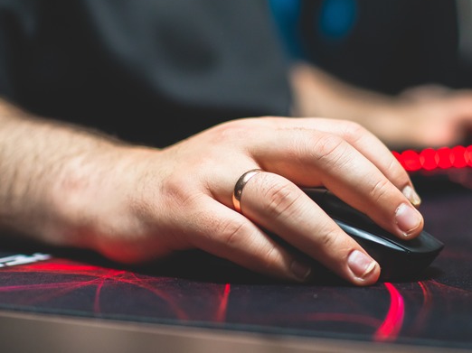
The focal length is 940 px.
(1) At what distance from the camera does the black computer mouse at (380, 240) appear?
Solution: 48.9 cm
